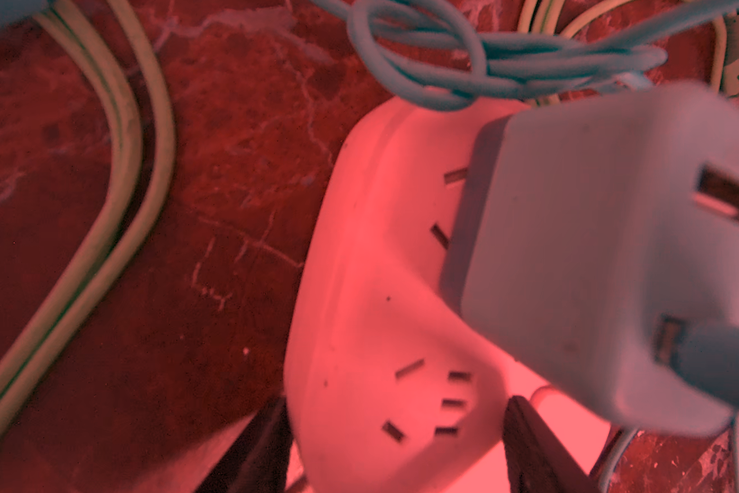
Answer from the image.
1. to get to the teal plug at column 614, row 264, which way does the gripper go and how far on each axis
2.6 centimetres to the right, 6.2 centimetres up and 2.5 centimetres back in the gripper frame.
